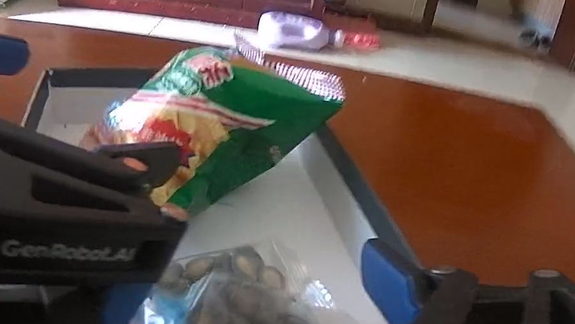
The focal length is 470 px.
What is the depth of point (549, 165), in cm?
35.8
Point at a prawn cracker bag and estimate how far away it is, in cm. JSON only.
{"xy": [234, 121], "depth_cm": 22.4}
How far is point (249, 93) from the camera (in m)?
0.225
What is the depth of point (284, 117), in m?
0.234
